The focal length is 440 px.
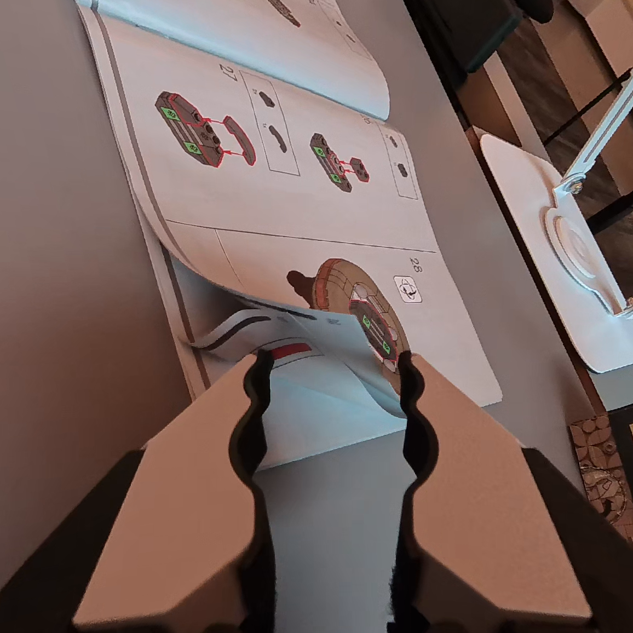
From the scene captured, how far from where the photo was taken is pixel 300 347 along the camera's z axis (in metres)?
0.14

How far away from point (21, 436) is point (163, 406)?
0.120ft

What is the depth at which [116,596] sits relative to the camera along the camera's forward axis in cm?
6.0

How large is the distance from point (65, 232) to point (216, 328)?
0.05 m

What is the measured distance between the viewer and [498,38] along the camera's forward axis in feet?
1.41

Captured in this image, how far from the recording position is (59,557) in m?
0.07

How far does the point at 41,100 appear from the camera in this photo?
0.561 ft

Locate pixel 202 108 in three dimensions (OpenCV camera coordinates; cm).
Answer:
(-4.8, -8.6, 21.4)

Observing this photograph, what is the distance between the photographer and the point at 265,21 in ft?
0.85

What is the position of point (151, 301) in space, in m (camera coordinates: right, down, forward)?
(-0.054, -0.002, 0.153)

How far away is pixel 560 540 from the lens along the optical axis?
2.56 inches

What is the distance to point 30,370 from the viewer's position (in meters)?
0.12

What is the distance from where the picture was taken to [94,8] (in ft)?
0.68

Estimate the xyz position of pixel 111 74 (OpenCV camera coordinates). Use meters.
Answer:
(-0.077, -0.088, 0.193)
